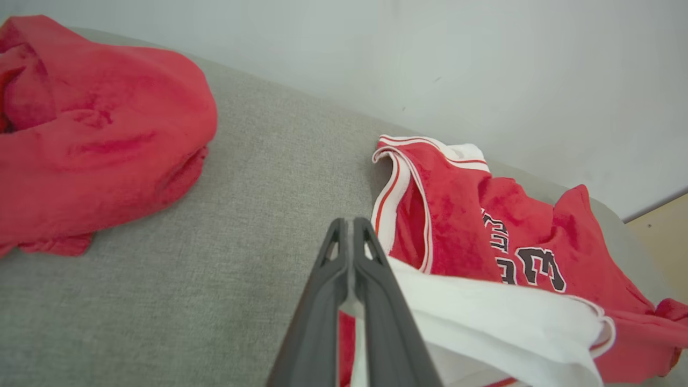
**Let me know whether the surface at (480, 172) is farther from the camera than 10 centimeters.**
Yes

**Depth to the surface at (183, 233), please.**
Approximately 16 centimeters

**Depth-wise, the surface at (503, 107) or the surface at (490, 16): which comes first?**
The surface at (490, 16)

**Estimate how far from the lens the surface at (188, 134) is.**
Approximately 14 centimeters

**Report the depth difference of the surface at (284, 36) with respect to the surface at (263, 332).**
Approximately 35 centimeters

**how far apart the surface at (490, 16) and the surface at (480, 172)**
Approximately 36 centimeters

